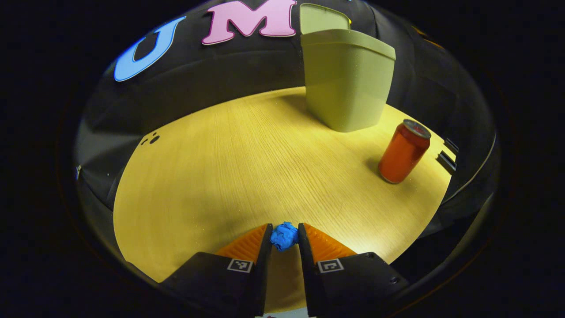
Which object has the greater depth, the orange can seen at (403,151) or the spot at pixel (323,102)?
The spot at pixel (323,102)
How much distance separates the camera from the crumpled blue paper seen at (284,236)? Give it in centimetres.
About 12.0 centimeters
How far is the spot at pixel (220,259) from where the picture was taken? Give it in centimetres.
About 6.2 centimeters
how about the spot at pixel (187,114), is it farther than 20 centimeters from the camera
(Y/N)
Y
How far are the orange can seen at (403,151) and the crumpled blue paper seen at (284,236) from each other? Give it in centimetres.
About 19.9 centimeters
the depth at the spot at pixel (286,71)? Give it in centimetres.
About 48.3 centimeters
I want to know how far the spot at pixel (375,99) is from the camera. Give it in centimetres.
About 24.1 centimeters
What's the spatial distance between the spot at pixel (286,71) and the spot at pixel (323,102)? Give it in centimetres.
About 34.4 centimeters
